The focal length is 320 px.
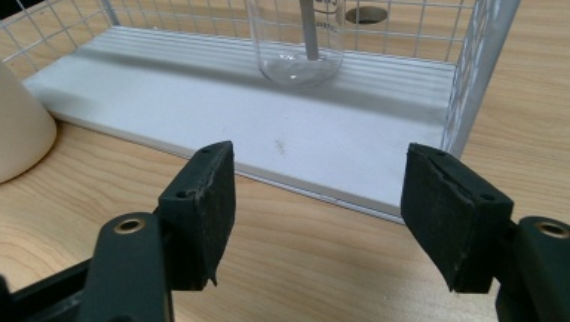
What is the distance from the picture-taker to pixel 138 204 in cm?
22.1

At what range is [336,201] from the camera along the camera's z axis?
19.4 centimetres

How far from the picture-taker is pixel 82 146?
10.54 inches

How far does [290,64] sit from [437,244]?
0.571 ft

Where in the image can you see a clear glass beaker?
[297, 28]

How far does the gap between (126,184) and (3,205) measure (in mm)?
89

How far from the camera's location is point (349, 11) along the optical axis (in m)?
0.38

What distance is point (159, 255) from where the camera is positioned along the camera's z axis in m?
0.06

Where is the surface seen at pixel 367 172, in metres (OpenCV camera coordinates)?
(0.049, 0.007, 0.189)

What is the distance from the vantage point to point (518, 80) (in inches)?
10.09

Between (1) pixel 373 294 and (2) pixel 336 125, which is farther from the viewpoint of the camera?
(2) pixel 336 125

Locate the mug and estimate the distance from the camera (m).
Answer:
[8,123], 0.234 m

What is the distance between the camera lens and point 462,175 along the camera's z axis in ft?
0.27

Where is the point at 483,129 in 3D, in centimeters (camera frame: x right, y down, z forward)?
(14.1, -2.2, 22.4)

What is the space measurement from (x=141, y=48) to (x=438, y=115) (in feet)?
0.97

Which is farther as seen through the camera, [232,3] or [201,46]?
[232,3]

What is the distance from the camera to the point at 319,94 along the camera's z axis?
24.4cm

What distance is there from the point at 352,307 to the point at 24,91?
284mm

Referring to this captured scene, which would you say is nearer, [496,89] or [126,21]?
[496,89]
